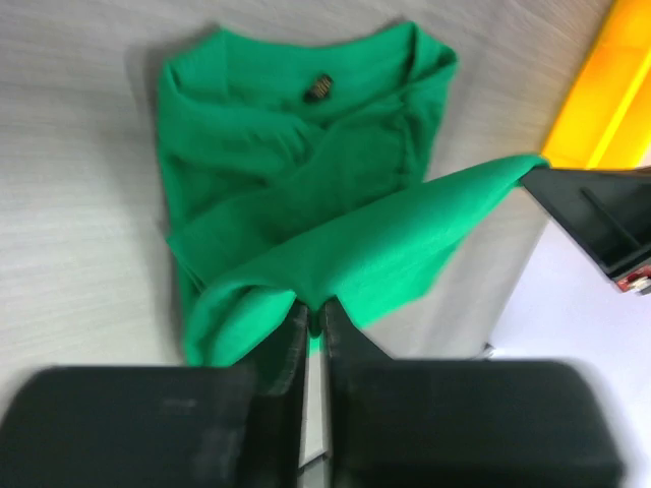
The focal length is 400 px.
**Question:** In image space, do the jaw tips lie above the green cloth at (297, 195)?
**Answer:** no

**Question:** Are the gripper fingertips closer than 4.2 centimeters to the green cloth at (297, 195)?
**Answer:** no

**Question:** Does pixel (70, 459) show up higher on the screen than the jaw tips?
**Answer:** no

